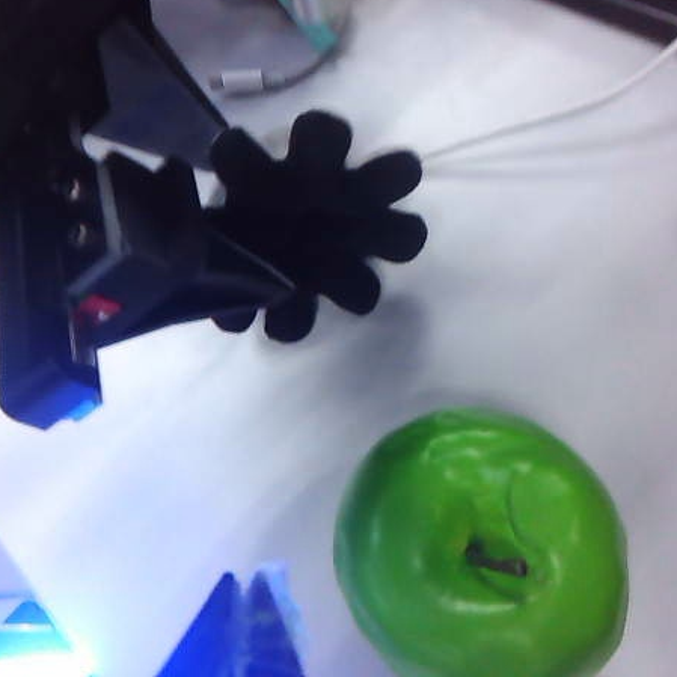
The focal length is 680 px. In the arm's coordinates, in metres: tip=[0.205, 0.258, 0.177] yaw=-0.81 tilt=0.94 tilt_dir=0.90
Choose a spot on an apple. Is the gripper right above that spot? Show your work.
Apple: at (480, 540)
Spot straight below the gripper: (341, 583)
Gap right in the image ≈ 0.037 m
Gap up in the image ≈ 0.012 m
Image right, in the arm's axes = (cos(yaw), sin(yaw)) = (cos(-0.81), sin(-0.81)) = (0.689, -0.724)
Image up, in the arm's axes = (-sin(yaw), cos(yaw)) = (0.724, 0.689)
Move = gap right × image right + gap up × image up = 0.037 × (0.689, -0.724) + 0.012 × (0.724, 0.689) = (0.034, -0.019) m
Target = tip + move = (0.205, 0.258) + (0.034, -0.019) = (0.239, 0.239) m
Distance to move = √(0.034² + (-0.019)²) = 0.039 m
Lined up (within 0.02 m)? 0.039 ≥ 0.02, so no
